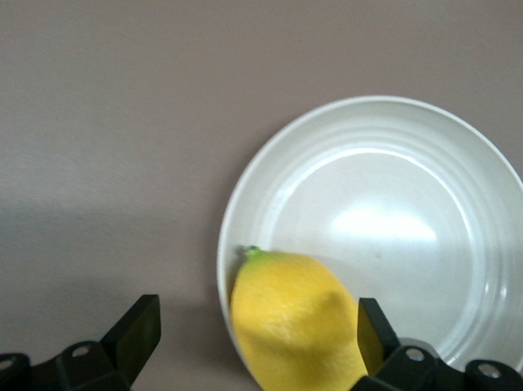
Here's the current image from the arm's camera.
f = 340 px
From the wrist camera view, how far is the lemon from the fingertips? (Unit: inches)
0.8 inches.
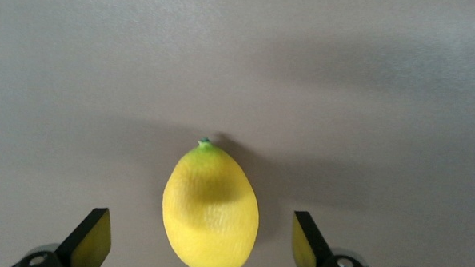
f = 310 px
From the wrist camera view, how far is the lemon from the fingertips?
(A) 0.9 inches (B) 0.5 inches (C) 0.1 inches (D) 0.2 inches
A
